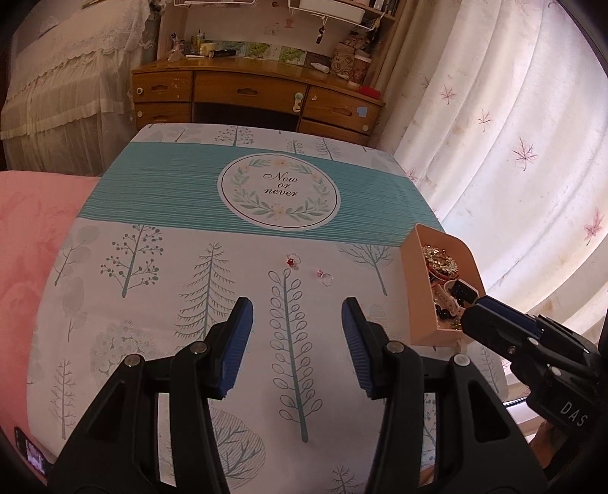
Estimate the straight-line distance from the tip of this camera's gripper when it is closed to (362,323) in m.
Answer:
0.046

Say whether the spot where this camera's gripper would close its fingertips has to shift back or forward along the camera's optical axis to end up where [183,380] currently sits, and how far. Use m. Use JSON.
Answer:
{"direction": "back", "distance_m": 0.073}

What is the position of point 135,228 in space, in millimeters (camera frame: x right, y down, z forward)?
(-217, -13, 257)

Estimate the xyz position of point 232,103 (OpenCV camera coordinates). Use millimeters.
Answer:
(-284, -592, 875)

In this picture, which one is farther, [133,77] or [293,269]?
[133,77]

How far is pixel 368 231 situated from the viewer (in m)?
0.354

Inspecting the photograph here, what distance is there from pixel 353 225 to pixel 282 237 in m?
0.121

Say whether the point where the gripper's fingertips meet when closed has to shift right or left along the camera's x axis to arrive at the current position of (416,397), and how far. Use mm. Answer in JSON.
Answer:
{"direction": "right", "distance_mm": 35}

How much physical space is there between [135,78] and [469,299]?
1.374 m

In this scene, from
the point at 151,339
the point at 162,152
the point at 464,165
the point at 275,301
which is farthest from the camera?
the point at 464,165

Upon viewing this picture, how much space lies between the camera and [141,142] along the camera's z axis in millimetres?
389

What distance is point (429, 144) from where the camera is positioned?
637mm

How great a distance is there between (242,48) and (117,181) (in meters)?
1.310

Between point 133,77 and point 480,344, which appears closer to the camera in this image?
point 480,344

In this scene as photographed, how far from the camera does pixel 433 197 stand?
0.611m

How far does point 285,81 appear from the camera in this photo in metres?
0.810

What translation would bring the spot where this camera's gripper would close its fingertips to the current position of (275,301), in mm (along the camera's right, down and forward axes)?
(-23, 33, 114)

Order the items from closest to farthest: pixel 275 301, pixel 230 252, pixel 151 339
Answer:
pixel 151 339, pixel 275 301, pixel 230 252

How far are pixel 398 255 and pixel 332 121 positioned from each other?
82.0 centimetres

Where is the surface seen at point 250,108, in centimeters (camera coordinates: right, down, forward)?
(-20.8, -57.3, 89.9)

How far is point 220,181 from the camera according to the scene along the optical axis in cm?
35.5

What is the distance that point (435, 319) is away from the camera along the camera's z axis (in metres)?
0.211

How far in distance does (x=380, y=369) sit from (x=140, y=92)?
1.264 m

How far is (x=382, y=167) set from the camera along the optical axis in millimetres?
527

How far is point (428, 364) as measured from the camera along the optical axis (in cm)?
6.8

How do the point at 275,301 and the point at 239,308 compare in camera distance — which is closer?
the point at 239,308

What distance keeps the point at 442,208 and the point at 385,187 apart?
29.2 centimetres
